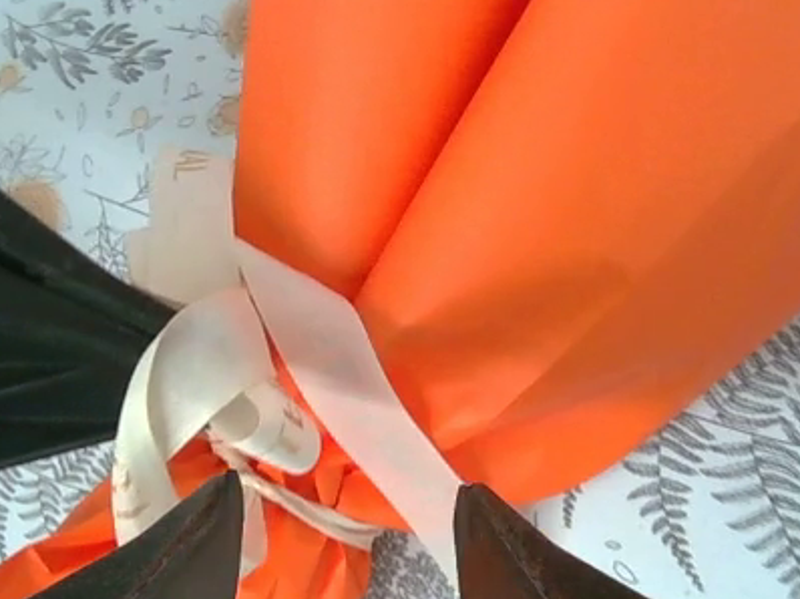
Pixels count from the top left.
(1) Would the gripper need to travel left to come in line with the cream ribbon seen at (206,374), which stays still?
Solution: yes
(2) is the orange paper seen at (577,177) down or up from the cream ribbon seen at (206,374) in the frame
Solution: up
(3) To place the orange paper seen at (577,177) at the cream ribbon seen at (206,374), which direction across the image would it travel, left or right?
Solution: left
